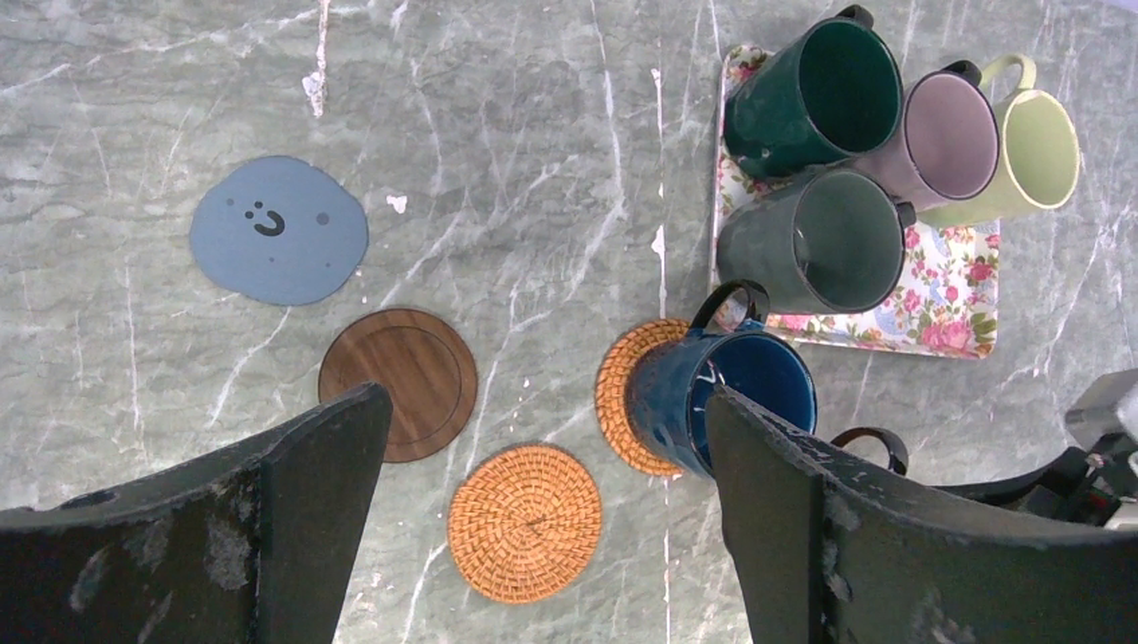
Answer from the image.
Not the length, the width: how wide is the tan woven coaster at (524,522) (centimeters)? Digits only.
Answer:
9.8
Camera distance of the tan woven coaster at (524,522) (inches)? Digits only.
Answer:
14.3
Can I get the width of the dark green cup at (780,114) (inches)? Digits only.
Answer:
3.0
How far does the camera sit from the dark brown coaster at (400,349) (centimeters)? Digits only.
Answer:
34.0
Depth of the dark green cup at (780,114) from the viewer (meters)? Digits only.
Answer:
0.366
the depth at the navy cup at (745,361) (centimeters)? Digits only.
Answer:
36.2
